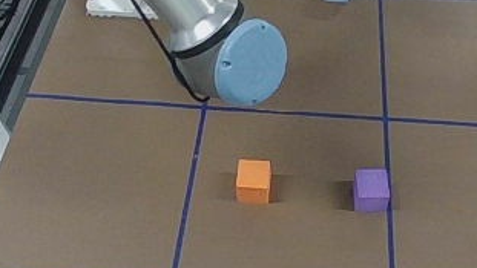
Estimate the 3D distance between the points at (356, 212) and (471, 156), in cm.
27.9
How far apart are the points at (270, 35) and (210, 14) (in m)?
0.087
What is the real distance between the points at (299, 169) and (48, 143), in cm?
53.2
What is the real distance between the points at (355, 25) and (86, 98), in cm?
65.8
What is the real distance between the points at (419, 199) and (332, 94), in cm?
31.0
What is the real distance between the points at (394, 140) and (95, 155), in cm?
62.9
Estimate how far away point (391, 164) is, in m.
1.169
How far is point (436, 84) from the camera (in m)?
1.289
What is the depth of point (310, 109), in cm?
124.8
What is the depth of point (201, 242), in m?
1.066
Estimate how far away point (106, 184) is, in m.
1.138
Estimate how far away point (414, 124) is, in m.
1.225
